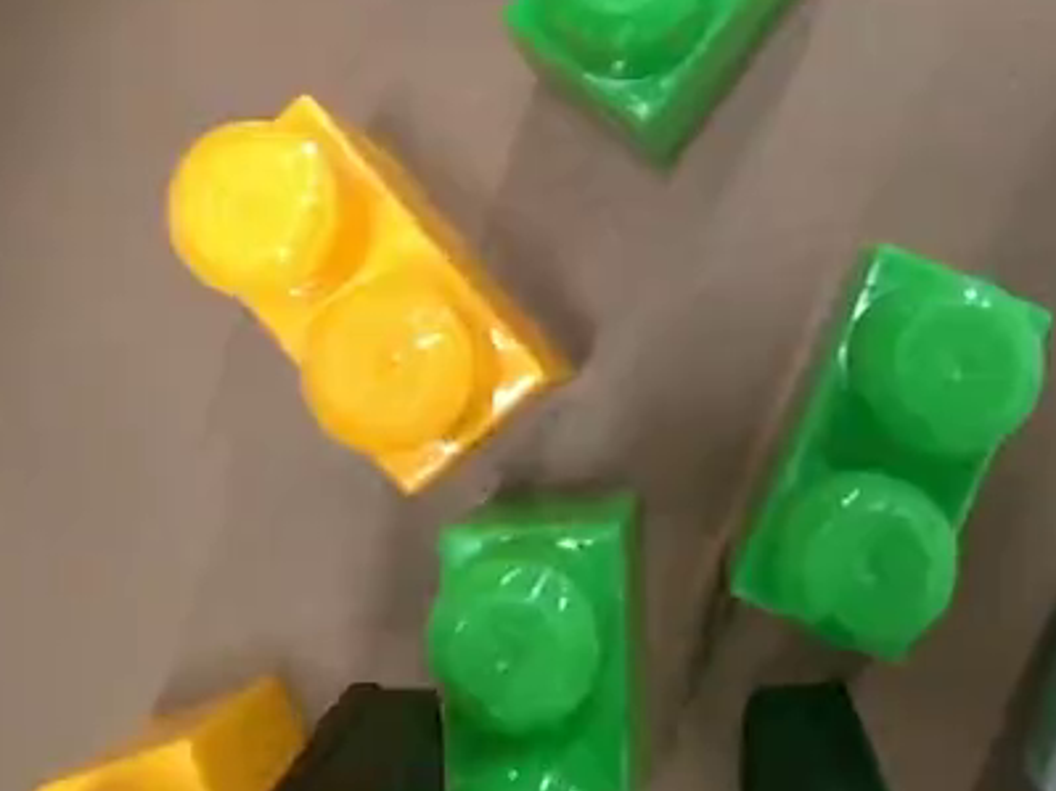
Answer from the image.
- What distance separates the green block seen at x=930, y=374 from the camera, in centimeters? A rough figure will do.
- 15 centimeters or so.
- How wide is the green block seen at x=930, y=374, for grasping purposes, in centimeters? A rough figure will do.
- Roughly 3 centimeters.
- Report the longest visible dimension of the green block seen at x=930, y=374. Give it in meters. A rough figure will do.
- That's around 0.06 meters.
